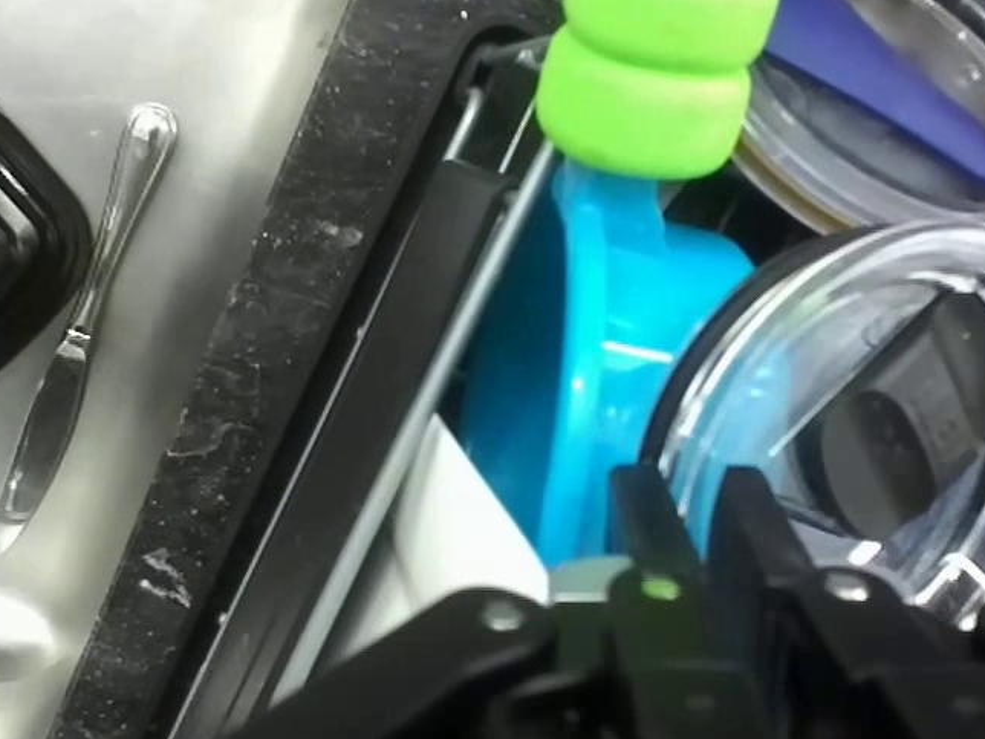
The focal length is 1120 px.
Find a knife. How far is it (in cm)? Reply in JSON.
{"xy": [83, 323], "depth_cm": 51.4}
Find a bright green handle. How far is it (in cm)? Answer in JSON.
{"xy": [656, 48], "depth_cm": 18.7}
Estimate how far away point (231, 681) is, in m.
0.305
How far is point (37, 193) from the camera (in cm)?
47.8
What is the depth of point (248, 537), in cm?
35.2
